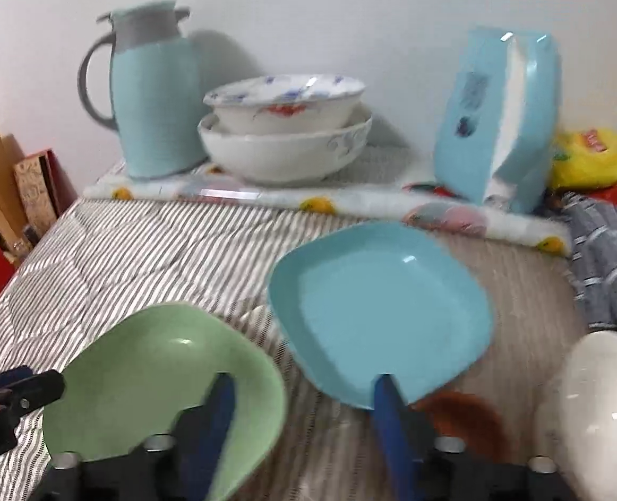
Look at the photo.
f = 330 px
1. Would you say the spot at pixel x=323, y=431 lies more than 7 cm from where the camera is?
Yep
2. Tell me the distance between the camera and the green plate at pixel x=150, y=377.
19.0 cm
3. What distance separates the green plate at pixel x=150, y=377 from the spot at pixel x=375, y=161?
35.5 cm
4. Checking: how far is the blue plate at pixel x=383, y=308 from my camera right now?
23.1 cm
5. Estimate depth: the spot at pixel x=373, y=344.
21.1 cm
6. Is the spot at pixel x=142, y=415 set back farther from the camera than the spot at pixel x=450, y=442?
Yep
